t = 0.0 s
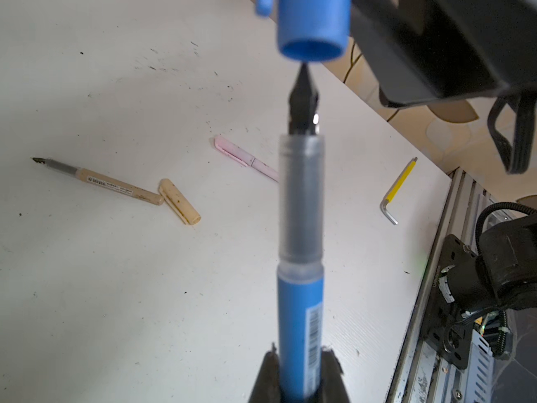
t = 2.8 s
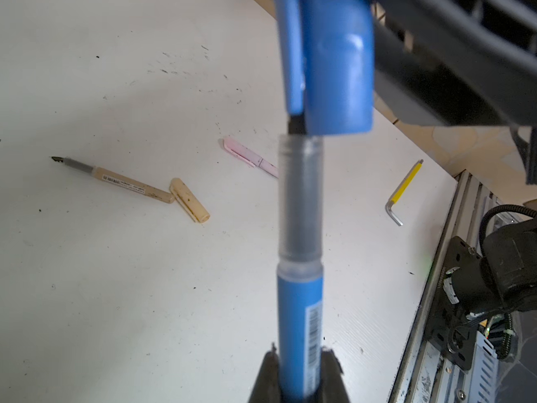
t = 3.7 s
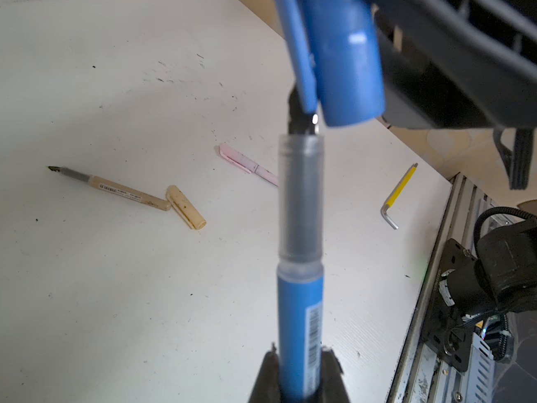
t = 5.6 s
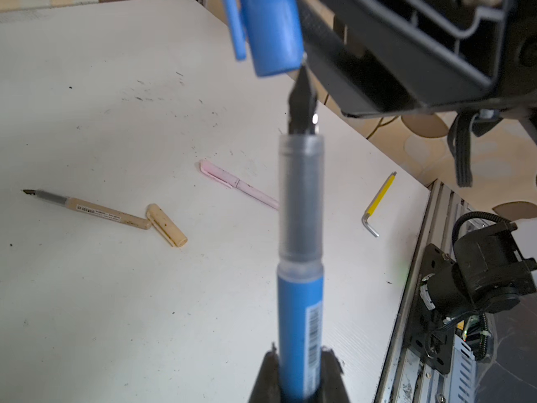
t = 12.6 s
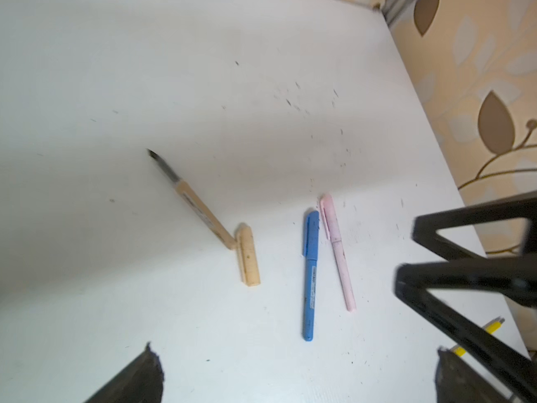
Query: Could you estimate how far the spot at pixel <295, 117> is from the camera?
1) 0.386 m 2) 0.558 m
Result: 1)
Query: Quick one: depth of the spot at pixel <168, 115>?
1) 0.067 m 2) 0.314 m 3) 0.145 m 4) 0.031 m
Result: 2)
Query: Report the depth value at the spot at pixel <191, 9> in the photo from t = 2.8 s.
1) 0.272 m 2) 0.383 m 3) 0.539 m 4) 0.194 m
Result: 3)
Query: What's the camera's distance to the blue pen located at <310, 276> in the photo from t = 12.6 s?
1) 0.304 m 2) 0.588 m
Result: 1)
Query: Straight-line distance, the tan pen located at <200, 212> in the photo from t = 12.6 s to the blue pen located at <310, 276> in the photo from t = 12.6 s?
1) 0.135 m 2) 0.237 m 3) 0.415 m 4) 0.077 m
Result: 1)
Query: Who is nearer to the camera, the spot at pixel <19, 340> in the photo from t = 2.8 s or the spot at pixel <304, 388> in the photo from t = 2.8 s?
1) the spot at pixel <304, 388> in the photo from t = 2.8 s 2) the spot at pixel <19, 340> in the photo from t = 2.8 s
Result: 1)
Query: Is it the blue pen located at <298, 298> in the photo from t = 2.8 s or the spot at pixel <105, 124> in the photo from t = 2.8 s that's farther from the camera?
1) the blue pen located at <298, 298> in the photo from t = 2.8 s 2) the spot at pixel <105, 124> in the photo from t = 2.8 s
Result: 2)
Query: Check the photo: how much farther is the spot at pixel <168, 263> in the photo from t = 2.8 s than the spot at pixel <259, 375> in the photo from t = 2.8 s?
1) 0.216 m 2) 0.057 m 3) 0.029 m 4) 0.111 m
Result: 1)
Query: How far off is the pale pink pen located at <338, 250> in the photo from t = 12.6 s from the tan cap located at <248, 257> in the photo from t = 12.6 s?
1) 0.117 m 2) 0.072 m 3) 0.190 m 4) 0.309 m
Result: 1)
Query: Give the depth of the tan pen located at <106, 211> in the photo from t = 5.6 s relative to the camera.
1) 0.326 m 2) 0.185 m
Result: 1)
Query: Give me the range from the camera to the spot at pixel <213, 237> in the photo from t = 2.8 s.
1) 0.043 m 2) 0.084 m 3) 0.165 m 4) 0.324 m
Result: 4)
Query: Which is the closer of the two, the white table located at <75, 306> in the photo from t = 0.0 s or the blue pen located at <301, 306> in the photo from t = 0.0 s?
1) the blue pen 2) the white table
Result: 1)
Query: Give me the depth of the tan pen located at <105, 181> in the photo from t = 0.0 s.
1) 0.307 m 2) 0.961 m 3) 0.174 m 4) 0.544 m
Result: 1)
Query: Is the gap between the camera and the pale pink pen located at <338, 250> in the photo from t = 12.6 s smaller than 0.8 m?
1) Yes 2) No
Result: 1)
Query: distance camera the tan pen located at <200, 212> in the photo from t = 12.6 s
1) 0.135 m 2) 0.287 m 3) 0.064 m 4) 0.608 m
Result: 2)
